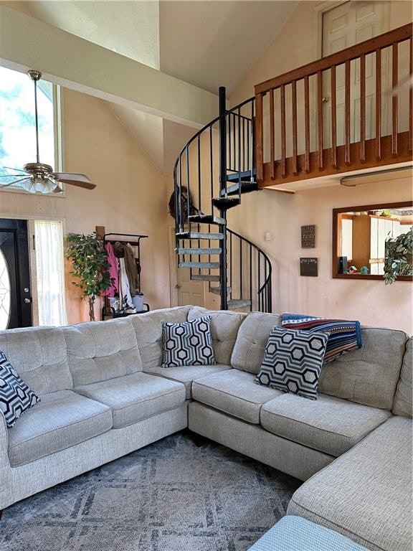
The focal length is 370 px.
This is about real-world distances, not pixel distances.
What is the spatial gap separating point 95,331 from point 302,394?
5.25 feet

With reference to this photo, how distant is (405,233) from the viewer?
394cm

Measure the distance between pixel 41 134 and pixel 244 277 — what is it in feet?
11.9

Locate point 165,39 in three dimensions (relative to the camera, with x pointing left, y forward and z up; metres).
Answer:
(0.50, 4.52, 2.85)

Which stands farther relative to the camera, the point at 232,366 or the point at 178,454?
the point at 232,366

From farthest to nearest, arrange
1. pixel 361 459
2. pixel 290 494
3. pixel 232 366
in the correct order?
pixel 232 366
pixel 290 494
pixel 361 459

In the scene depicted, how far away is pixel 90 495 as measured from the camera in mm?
2156

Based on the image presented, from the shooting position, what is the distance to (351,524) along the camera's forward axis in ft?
4.32

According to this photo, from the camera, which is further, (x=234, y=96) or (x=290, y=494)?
(x=234, y=96)

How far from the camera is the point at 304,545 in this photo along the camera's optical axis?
1.21m

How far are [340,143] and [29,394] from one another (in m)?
4.31

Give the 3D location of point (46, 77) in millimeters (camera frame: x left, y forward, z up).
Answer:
(1593, 3721, 1970)

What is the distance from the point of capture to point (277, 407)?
224 centimetres

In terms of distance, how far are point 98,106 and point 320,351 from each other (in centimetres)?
534

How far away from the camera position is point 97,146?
5930mm

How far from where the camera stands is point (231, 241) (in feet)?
19.0

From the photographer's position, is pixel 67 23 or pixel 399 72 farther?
pixel 67 23

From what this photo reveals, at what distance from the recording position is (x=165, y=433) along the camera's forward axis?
2666mm

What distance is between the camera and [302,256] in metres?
5.02

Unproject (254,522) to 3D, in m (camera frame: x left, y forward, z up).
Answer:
(-0.24, 1.92, -1.27)

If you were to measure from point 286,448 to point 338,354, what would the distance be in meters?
0.67

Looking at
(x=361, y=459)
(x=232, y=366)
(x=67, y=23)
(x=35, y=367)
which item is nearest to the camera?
(x=361, y=459)

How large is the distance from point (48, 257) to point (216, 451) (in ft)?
13.1
